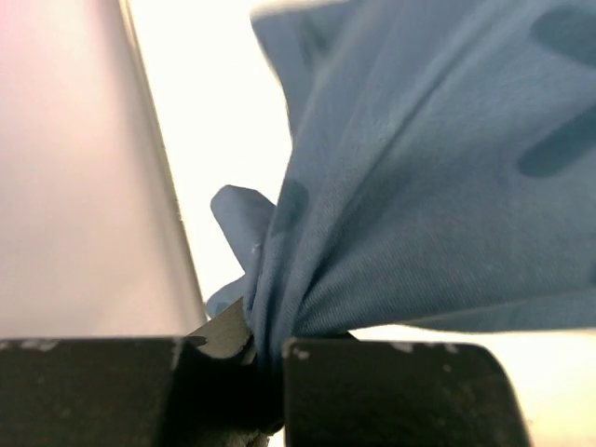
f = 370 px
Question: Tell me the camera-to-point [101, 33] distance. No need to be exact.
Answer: 416 mm.

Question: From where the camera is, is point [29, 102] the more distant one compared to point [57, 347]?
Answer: Yes.

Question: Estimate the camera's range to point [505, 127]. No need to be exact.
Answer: 175 mm.

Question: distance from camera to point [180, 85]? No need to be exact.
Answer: 452 mm.

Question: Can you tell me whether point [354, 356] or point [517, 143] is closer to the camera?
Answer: Point [354, 356].

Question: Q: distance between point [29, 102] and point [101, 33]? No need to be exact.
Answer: 165 mm.

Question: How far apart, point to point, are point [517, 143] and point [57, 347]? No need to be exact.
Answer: 199 mm.

